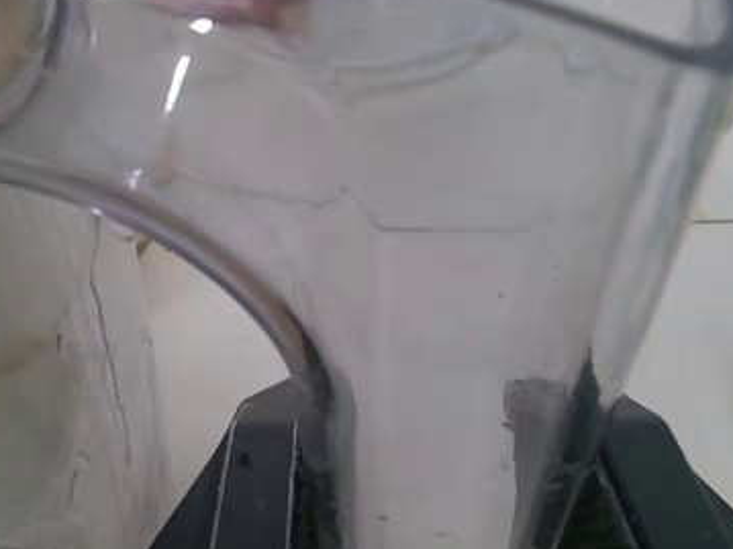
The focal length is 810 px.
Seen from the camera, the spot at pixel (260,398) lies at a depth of 0.078 meters.
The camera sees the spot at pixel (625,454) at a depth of 0.072 meters.
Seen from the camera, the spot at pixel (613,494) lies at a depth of 0.069 meters.
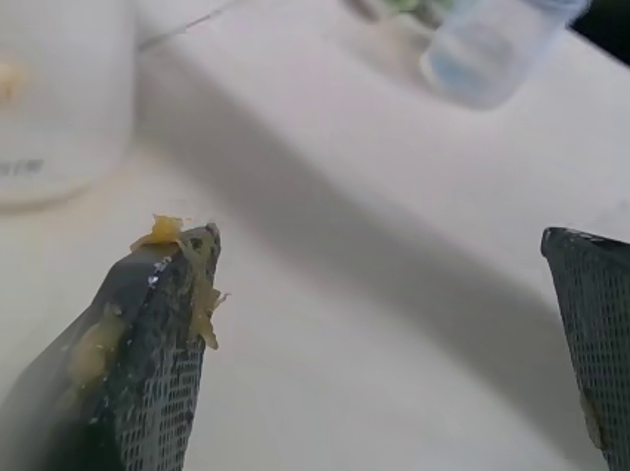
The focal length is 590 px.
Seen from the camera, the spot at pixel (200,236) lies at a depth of 0.094 meters.
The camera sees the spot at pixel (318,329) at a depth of 0.289 meters.
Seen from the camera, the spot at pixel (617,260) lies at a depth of 0.080 meters.
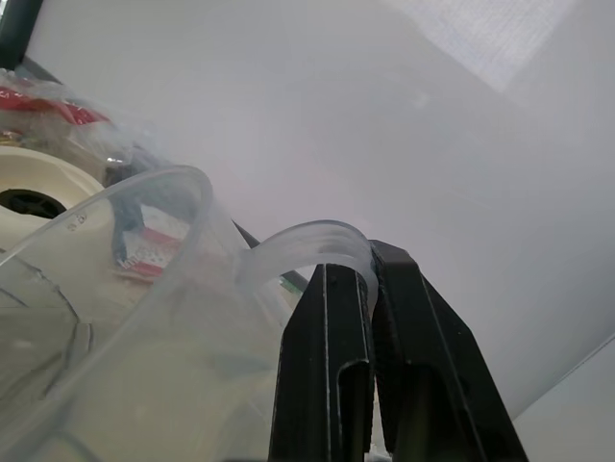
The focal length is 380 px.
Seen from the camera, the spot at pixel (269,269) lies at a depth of 0.093 meters.
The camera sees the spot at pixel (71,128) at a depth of 0.497 meters.
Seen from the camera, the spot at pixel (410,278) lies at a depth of 0.075 meters.
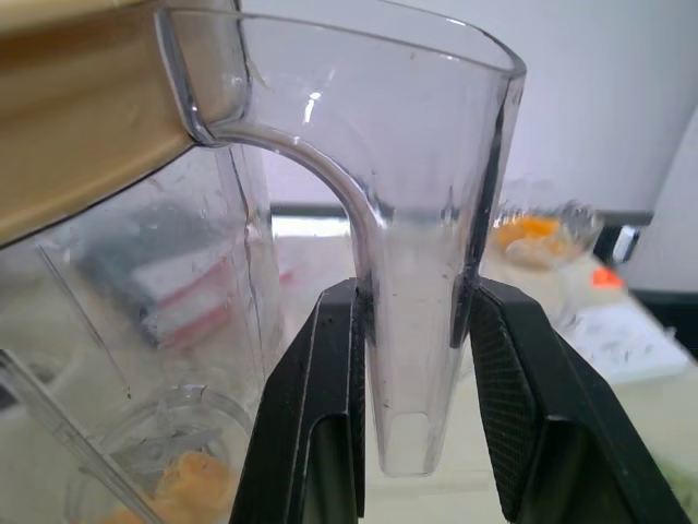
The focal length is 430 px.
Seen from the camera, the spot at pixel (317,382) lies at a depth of 0.064 meters.
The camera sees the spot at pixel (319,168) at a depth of 0.079 meters.
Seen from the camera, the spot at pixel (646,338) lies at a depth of 0.433 meters.
